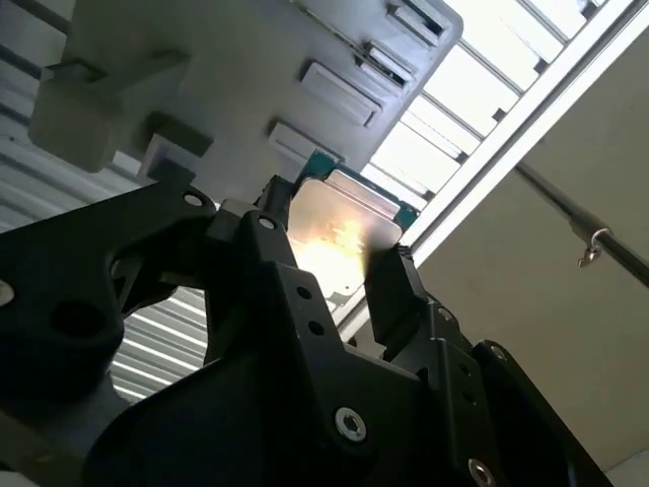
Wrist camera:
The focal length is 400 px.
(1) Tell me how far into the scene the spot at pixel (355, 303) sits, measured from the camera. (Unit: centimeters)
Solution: 39.3 cm
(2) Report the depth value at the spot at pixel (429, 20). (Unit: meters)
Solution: 0.240 m
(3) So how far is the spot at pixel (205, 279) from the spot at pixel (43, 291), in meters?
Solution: 0.044 m
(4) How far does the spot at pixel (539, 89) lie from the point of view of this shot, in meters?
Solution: 0.289 m
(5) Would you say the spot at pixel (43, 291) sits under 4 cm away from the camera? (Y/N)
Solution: N
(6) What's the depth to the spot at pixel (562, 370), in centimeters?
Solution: 166.7 cm
